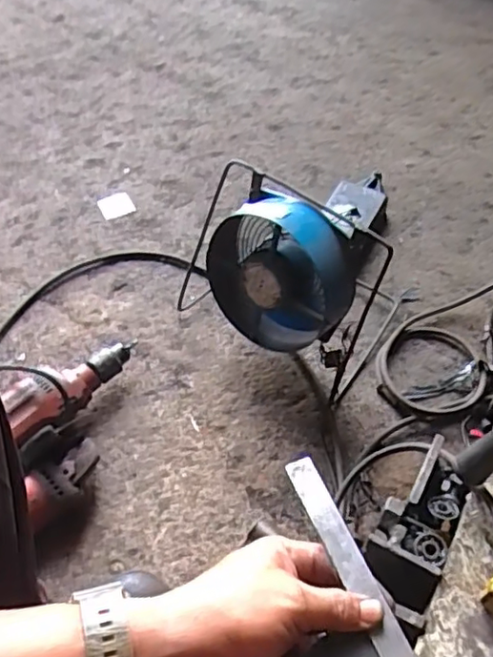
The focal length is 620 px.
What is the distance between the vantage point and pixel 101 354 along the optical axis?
2.937ft

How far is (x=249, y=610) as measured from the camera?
33.9 cm

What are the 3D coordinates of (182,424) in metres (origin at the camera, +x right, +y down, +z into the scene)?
(-0.090, 0.136, 0.882)

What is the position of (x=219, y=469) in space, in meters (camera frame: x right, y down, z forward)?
(-0.036, 0.190, 0.837)

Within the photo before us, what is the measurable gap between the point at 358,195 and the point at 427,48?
1.933 ft

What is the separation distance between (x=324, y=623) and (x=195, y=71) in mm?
1287

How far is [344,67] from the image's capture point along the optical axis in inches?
55.46

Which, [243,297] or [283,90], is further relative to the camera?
[283,90]

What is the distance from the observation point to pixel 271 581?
355 millimetres

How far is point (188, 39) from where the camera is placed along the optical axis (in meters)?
1.453

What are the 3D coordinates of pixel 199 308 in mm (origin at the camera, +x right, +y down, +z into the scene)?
(-75, -32, 1016)

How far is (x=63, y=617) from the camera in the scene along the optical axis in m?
0.330

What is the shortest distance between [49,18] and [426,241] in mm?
1109

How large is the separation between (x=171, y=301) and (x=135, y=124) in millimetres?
506

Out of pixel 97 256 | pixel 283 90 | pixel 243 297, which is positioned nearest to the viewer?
pixel 243 297

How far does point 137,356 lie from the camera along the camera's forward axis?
95.8 centimetres

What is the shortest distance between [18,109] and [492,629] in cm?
131.1

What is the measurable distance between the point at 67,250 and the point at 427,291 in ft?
2.035

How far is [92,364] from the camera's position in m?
0.875

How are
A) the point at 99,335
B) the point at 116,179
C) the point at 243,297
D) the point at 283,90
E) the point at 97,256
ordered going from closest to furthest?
the point at 243,297
the point at 99,335
the point at 97,256
the point at 116,179
the point at 283,90

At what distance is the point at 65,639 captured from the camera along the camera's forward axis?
12.53 inches

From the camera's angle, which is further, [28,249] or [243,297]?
[28,249]

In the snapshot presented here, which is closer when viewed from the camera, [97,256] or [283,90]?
[97,256]
